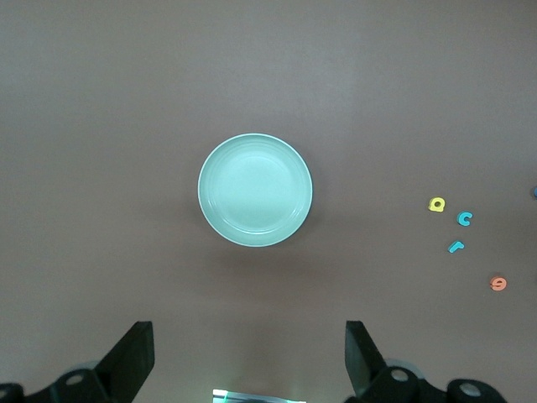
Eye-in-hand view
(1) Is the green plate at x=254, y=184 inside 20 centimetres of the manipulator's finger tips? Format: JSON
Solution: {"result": false}
